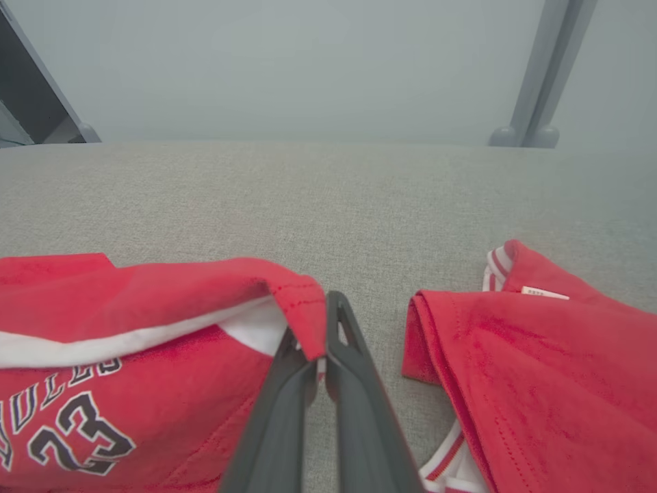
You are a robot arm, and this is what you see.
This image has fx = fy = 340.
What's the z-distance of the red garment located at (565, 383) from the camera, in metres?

Roughly 0.14 metres.

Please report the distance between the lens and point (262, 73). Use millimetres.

Roughly 650 millimetres.

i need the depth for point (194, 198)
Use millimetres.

Roughly 328 millimetres.

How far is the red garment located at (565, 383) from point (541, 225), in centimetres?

Roughly 16 centimetres.

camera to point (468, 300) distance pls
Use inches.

Roughly 7 inches.

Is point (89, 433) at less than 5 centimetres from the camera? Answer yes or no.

No.

